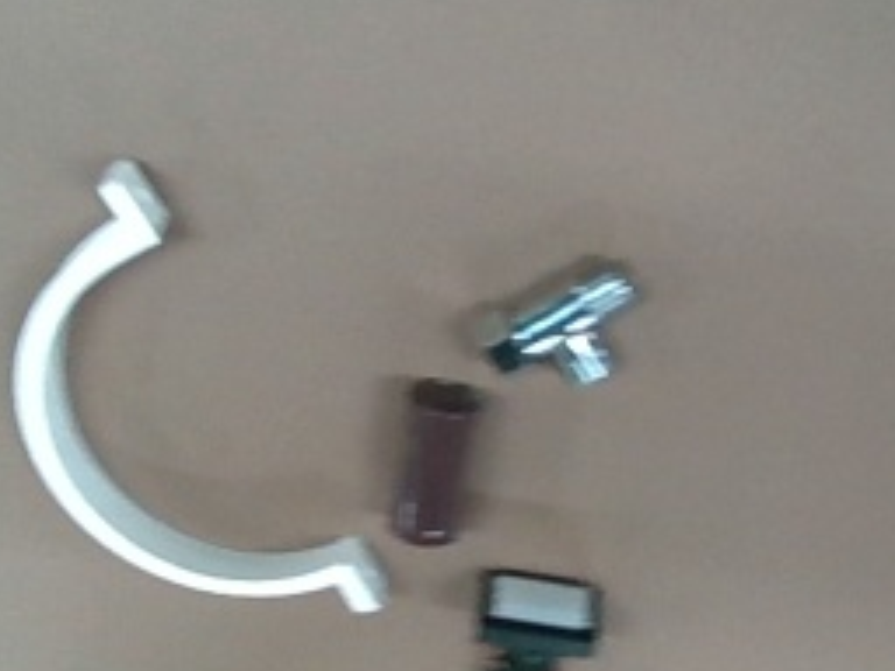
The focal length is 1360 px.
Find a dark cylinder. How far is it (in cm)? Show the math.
Pixel: (442, 407)
Opposite edges: (424, 541), (448, 382)
Span in the image = sqrt((448 - 424)^2 + (541 - 382)^2) = 161 px
True span ≈ 6.4 cm
Depth = focal length * true span / span in the image = 1360 * 6.4 / 161 = 54.1 cm
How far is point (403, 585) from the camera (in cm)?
57.7
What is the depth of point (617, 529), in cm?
56.8
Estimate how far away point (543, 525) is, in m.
0.566
